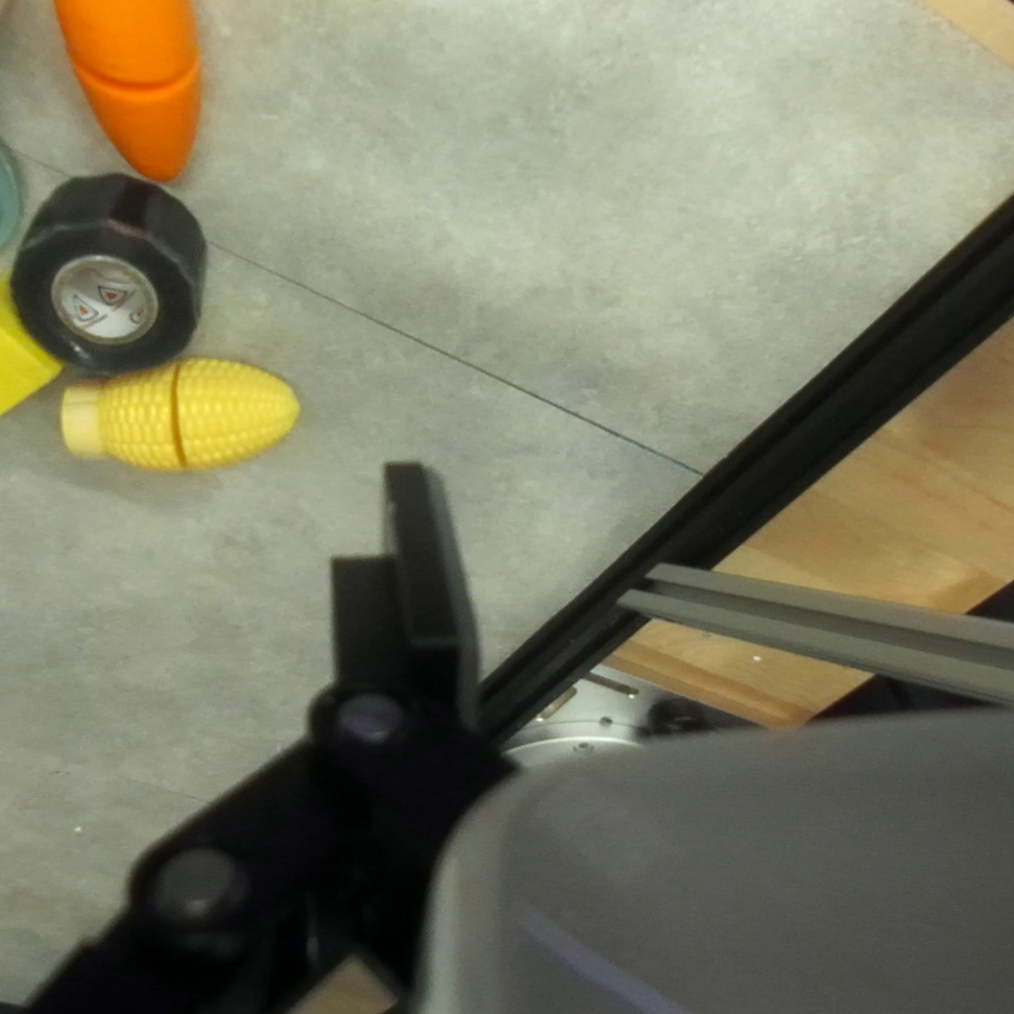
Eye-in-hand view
Input: How long is it, the corn seen at (188, 415)?
Output: 8.1 centimetres.
Input: Tell me how wide the corn seen at (188, 415) is.
Output: 3.7 centimetres.
Input: Find the depth of the corn seen at (188, 415).
Output: 36.7 centimetres.
